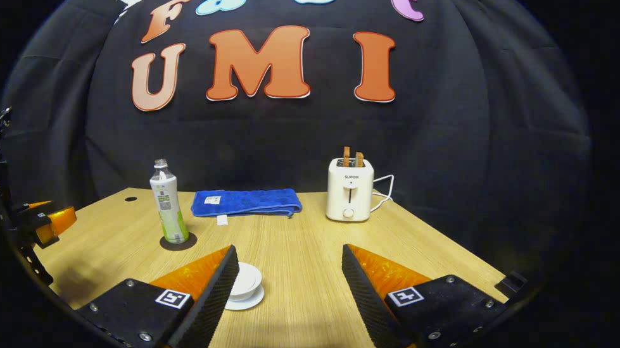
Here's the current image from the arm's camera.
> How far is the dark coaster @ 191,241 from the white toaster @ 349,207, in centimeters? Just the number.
42.9
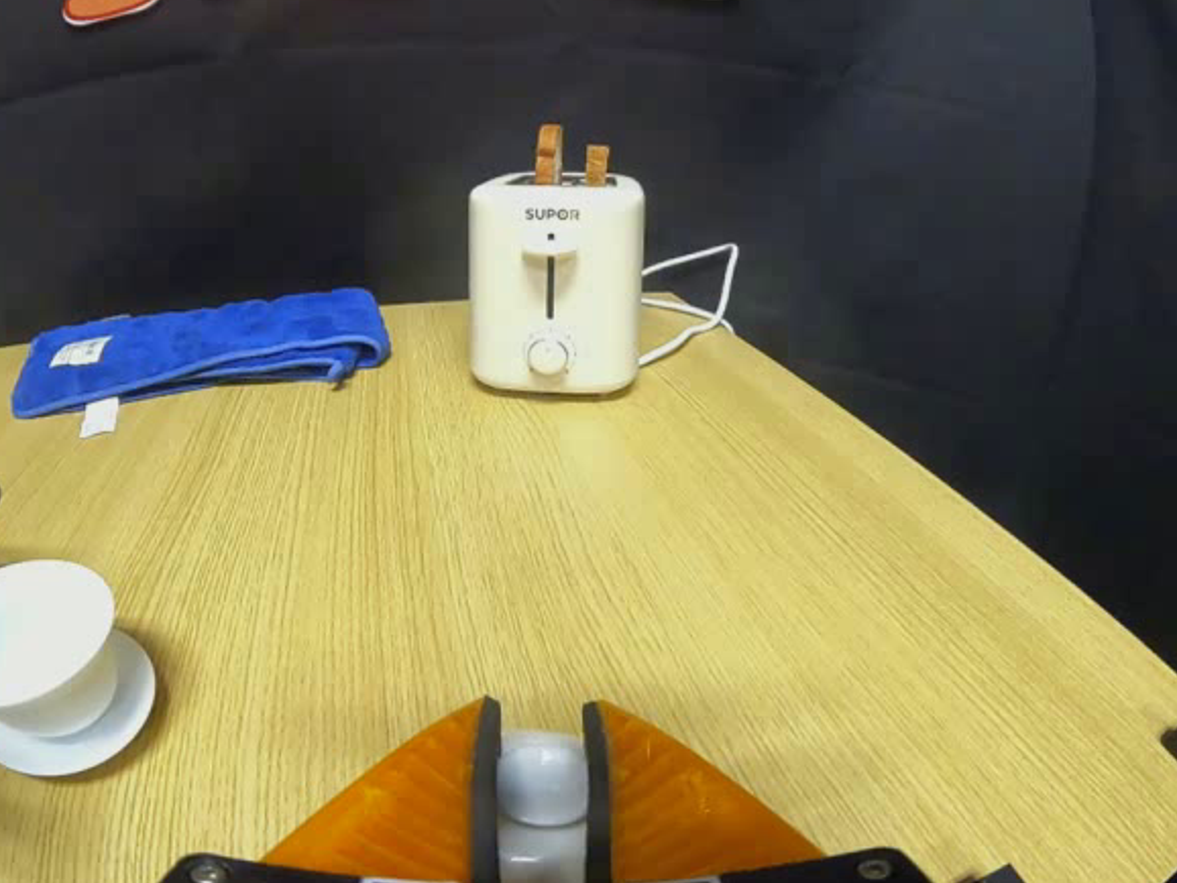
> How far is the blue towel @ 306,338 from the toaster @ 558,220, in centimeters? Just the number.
25.8
